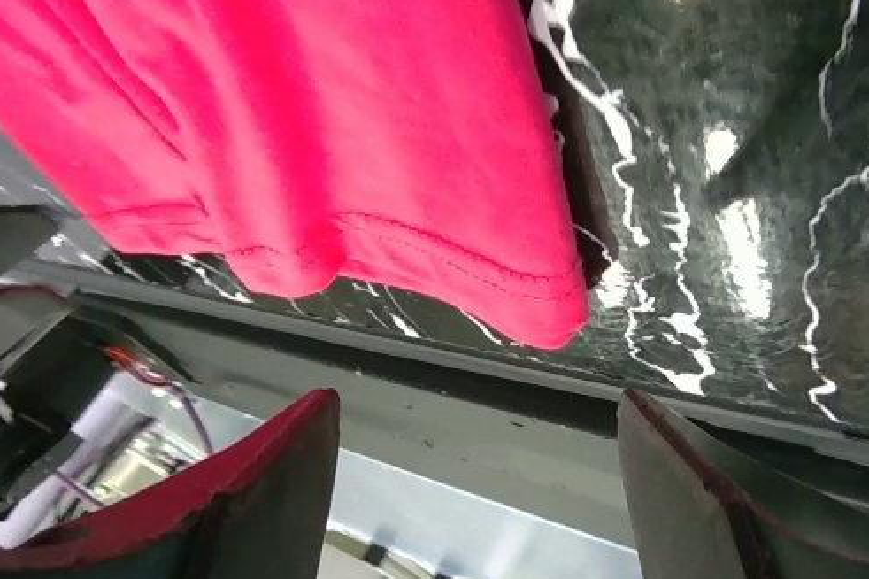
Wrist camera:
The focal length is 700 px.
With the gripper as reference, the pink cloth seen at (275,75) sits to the left.
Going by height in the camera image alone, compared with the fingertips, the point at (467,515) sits lower.
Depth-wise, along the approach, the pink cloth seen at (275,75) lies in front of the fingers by 5.2 cm.
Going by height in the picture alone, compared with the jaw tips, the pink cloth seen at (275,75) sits higher.
